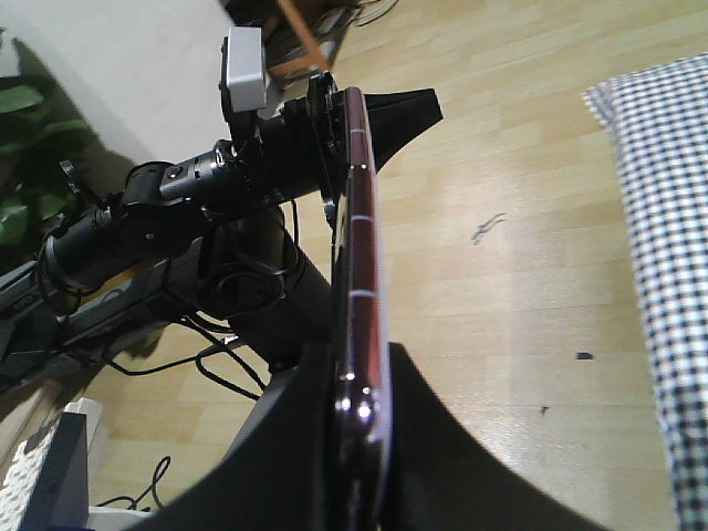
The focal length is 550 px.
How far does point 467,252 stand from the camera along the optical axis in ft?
5.225

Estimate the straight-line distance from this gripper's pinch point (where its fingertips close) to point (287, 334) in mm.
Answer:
369

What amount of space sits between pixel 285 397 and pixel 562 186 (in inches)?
64.52

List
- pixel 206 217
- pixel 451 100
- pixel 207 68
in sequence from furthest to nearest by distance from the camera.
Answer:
pixel 207 68, pixel 451 100, pixel 206 217

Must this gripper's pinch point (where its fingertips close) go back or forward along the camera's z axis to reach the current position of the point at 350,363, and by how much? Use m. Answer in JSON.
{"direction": "back", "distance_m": 0.026}

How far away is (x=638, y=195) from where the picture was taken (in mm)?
812

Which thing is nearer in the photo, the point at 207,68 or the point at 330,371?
the point at 330,371

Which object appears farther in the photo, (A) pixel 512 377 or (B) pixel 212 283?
(A) pixel 512 377

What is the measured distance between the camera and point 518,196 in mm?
1653

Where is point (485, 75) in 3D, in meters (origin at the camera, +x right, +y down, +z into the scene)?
(0.521, -0.685, 2.182)

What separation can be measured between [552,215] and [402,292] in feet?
1.564

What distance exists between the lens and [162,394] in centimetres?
177.7

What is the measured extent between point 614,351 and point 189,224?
1.089 m

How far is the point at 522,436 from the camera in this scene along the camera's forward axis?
3.847 ft

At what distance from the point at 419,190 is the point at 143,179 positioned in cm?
153.2

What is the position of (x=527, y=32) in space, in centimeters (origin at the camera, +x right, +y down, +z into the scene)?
(70.7, -88.1, 225.0)

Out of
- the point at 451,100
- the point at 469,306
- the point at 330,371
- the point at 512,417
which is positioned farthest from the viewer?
the point at 451,100

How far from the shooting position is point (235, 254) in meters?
0.420

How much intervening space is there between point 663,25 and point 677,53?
21.6 centimetres

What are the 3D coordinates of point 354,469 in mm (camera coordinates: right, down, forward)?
(0, 34, 83)

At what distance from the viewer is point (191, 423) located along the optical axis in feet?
5.352

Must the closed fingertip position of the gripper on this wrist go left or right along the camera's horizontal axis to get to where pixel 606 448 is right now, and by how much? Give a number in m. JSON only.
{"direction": "right", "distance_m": 0.496}

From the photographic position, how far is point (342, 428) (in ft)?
0.281

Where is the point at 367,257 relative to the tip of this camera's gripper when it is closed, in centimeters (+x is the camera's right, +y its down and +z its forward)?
(0.3, -2.8, -0.6)

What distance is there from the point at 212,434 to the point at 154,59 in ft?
4.708

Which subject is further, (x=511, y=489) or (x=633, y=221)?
(x=633, y=221)

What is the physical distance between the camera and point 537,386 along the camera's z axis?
123.0cm
